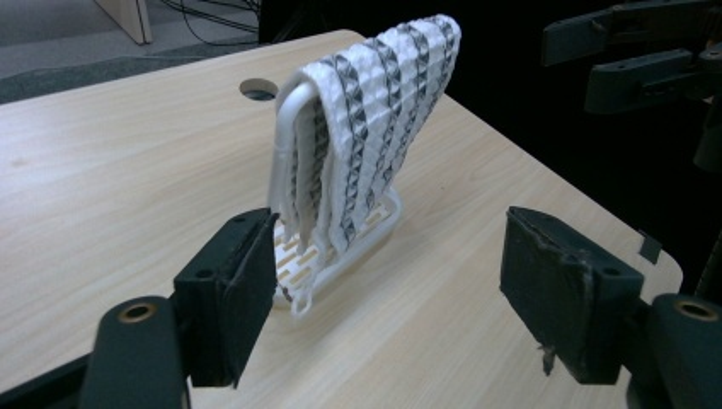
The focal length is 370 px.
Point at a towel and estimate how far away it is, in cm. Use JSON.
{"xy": [380, 80], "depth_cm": 18.9}
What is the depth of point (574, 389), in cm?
31.2
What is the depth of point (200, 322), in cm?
6.7
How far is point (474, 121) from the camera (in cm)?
53.8
